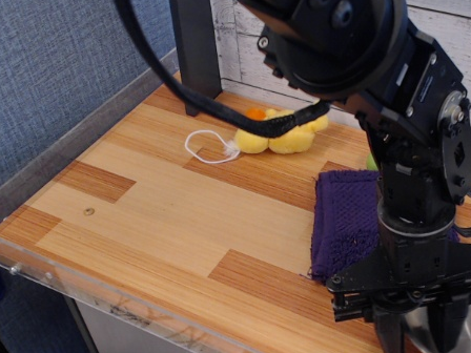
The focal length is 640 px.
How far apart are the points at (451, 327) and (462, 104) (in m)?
0.150
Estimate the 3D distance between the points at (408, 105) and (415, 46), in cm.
2.2
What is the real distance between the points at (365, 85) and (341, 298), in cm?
17.4
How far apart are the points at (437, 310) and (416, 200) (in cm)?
10.4
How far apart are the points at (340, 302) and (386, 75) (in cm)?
16.3
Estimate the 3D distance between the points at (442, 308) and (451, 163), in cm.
11.5
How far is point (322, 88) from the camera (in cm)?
21.4
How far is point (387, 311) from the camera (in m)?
0.357
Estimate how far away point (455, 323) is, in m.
0.371
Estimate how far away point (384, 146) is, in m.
0.316
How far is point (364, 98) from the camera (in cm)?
23.2
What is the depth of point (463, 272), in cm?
35.1
